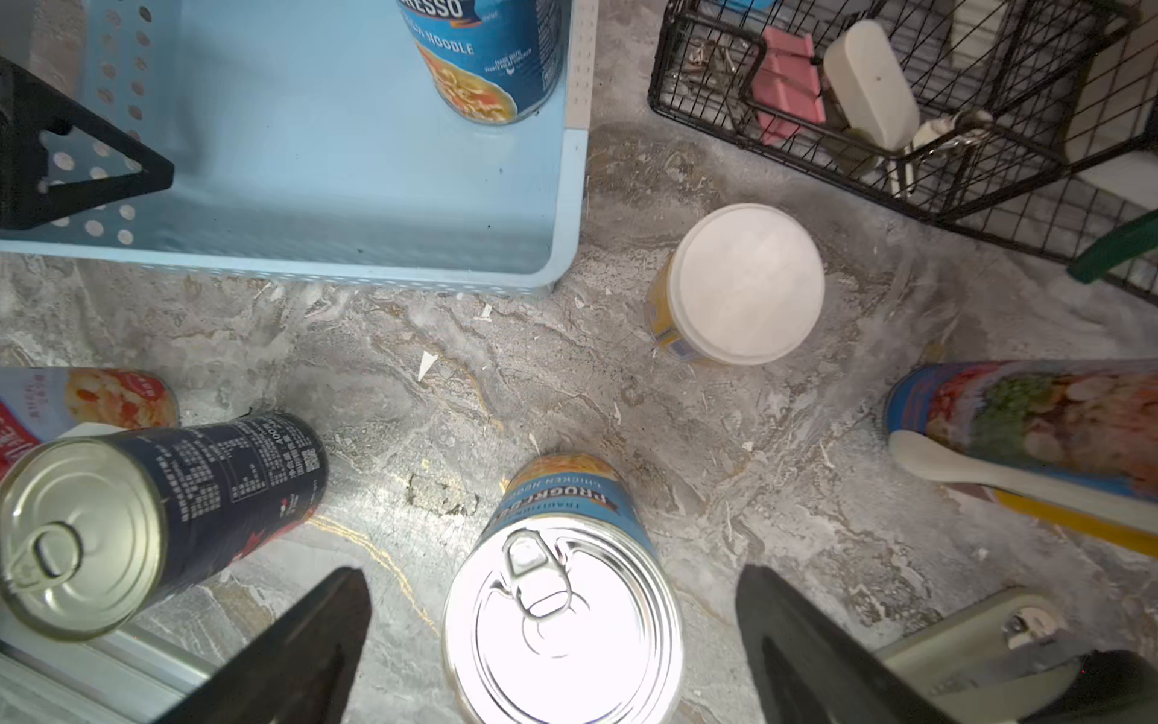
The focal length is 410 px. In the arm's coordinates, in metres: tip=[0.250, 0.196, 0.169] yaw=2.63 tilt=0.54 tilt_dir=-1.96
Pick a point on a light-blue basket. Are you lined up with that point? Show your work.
Light-blue basket: at (339, 179)
Where the gripper would land: (572, 523)
Error right in the image ≈ -0.160 m
Error up in the image ≈ 0.171 m
Image right, in the arm's axes = (cos(yaw), sin(yaw)) = (cos(2.63), sin(2.63)) = (-0.872, 0.490)
Image up, in the arm's axes = (-sin(yaw), cos(yaw)) = (-0.490, -0.872)
Move = error right × image right + error up × image up = -0.160 × (-0.872, 0.490) + 0.171 × (-0.490, -0.872) = (0.056, -0.228) m
New position = tip + move = (0.250, 0.196) + (0.056, -0.228) = (0.306, -0.032) m
Distance to move = √(0.056² + (-0.228)²) = 0.235 m
Lined up (within 0.02 m)? 0.235 ≥ 0.02, so no
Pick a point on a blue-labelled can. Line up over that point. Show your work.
Blue-labelled can: at (561, 601)
Where the gripper would land: (572, 523)
Error right in the image ≈ -0.004 m
Error up in the image ≈ -0.025 m
Image right, in the arm's axes = (cos(yaw), sin(yaw)) = (cos(2.63), sin(2.63)) = (-0.872, 0.490)
Image up, in the arm's axes = (-sin(yaw), cos(yaw)) = (-0.490, -0.872)
Move = error right × image right + error up × image up = -0.004 × (-0.872, 0.490) + (-0.025) × (-0.490, -0.872) = (0.016, 0.020) m
New position = tip + move = (0.250, 0.196) + (0.016, 0.020) = (0.266, 0.216) m
Distance to move = √(0.016² + 0.020²) = 0.026 m
Lined up to begin with (within 0.02 m)? 0.026 ≥ 0.02, so no
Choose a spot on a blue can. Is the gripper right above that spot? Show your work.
Blue can: at (488, 43)
Where the gripper would land: (572, 523)
Error right in the image ≈ -0.044 m
Error up in the image ≈ 0.197 m
Image right, in the arm's axes = (cos(yaw), sin(yaw)) = (cos(2.63), sin(2.63)) = (-0.872, 0.490)
Image up, in the arm's axes = (-sin(yaw), cos(yaw)) = (-0.490, -0.872)
Move = error right × image right + error up × image up = -0.044 × (-0.872, 0.490) + 0.197 × (-0.490, -0.872) = (-0.058, -0.193) m
New position = tip + move = (0.250, 0.196) + (-0.058, -0.193) = (0.192, 0.003) m
Distance to move = √((-0.058)² + (-0.193)²) = 0.202 m
Lined up (within 0.02 m)? 0.202 ≥ 0.02, so no
